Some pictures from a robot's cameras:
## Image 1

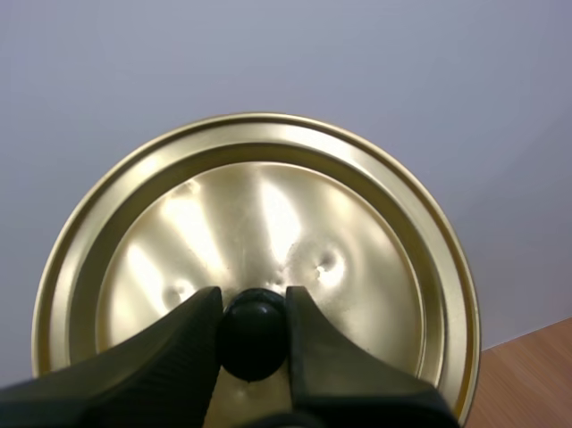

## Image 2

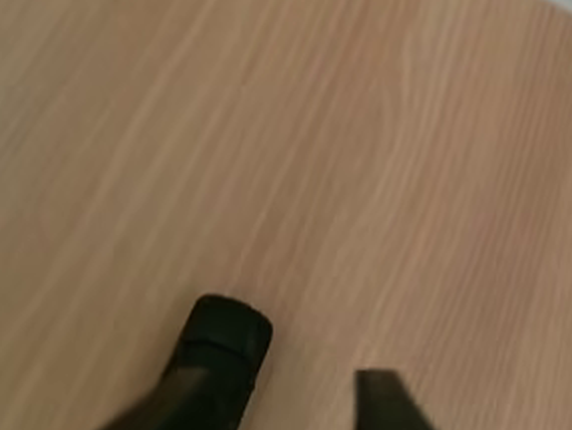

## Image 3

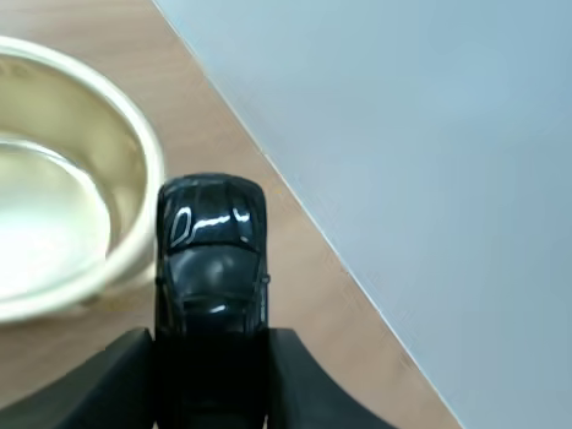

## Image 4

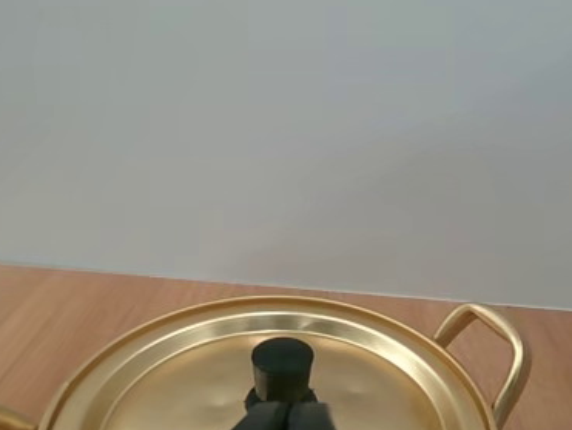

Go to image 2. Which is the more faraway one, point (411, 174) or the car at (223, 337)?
point (411, 174)
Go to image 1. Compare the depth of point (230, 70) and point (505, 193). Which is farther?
point (505, 193)
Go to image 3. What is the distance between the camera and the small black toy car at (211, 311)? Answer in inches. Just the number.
4.1
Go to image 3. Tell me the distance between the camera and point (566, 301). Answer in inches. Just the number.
10.3
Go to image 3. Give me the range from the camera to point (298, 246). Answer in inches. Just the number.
14.8
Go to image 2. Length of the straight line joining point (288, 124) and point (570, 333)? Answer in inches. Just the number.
5.3
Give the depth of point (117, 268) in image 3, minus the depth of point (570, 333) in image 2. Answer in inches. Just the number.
-2.5
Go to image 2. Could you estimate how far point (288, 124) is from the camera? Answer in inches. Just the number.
11.4
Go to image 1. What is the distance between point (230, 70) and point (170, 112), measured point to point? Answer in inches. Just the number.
2.2
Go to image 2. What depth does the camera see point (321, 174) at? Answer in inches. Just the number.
11.3
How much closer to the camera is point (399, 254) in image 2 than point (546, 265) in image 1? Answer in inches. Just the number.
7.7
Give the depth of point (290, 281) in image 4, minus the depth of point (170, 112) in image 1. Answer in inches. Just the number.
7.2
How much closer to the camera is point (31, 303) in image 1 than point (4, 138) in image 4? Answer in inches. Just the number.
4.8
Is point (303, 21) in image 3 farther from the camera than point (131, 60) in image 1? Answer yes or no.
yes
